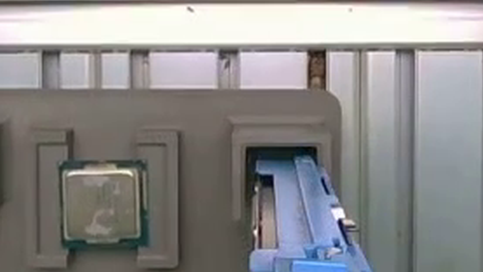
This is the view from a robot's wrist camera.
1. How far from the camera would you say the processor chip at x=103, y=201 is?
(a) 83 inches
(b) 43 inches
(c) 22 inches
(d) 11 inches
(d)
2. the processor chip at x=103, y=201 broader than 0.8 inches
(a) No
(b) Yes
(b)
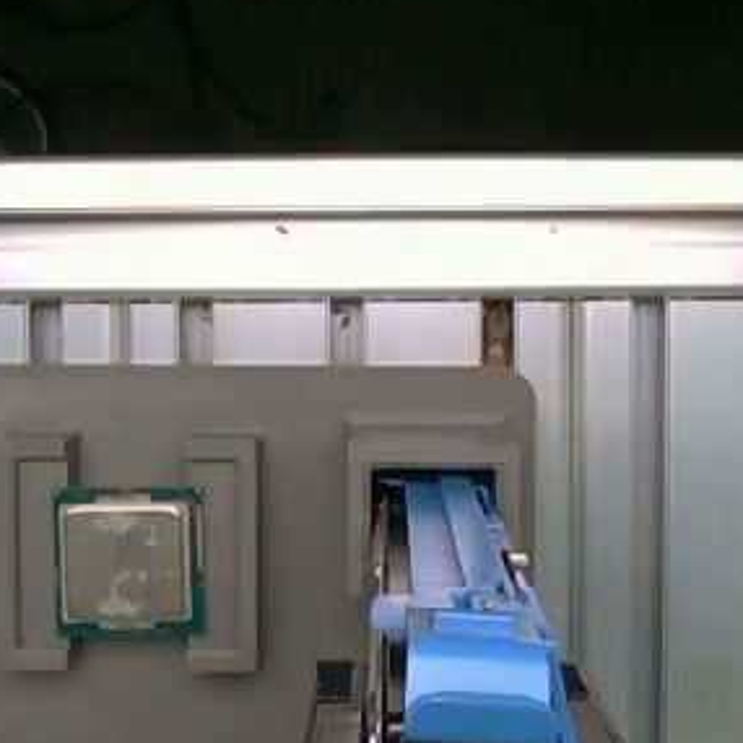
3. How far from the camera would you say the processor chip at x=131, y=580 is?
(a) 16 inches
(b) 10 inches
(b)
